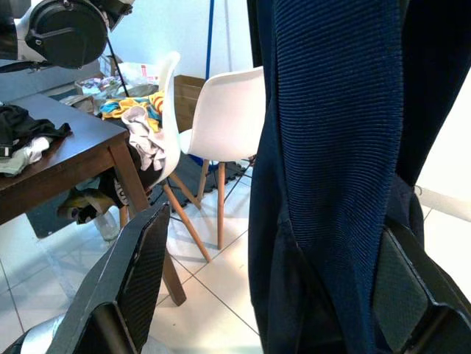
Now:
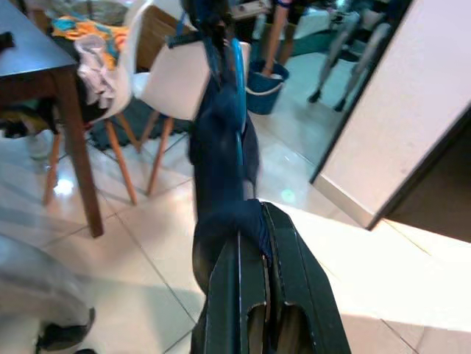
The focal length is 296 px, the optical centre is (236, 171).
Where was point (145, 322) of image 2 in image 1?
out of view
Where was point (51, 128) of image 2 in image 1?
[116, 203]
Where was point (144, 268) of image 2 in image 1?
[237, 327]
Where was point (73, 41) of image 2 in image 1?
[120, 118]
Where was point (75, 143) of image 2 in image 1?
[141, 210]
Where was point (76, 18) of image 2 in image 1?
[118, 99]
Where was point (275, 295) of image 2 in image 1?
on the gripper
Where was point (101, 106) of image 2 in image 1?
[156, 168]
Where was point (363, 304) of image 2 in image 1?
out of view
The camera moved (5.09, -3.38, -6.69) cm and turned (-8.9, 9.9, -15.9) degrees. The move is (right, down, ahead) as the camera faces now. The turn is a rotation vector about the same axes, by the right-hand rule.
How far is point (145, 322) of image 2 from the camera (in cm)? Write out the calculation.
Match in image 1: out of view, so can't triangulate
Depth ≈ 88.9 cm
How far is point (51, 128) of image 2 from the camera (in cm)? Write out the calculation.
Match in image 1: (116, 203)
Lens distortion: small
Corrected for the turn = (116, 203) rotated by (8.9, -9.9, 15.9) degrees = (53, 113)
Parallax in y = 113 - 128 = -15 px
Pixels from centre = 113 - 171 = -58 px
Depth = (focal length * move down - pixels from centre * move ahead) / parallax = (296 * (-3.38) - (-58) * (-6.69)) / (-15) = (-1000.48 - 388.02) / (-15) = -1388.5 / (-15) = 92.6 cm
